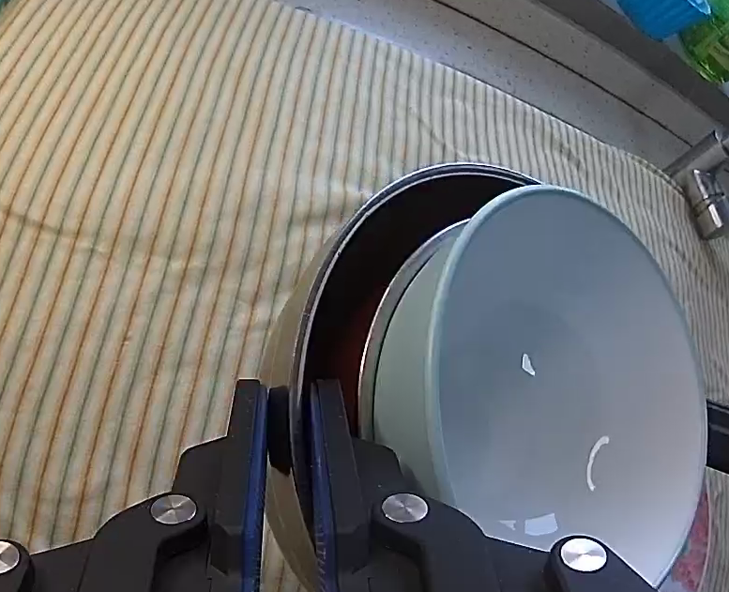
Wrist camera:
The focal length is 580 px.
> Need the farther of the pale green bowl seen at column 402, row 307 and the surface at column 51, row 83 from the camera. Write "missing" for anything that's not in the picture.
surface at column 51, row 83
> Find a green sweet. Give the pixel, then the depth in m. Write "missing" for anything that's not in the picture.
missing
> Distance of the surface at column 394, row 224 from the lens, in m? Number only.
0.145
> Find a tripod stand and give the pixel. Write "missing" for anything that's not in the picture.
missing
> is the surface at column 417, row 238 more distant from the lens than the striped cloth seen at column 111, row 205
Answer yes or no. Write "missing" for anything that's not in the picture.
no
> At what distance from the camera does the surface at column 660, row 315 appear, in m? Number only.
0.158
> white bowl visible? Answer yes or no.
yes
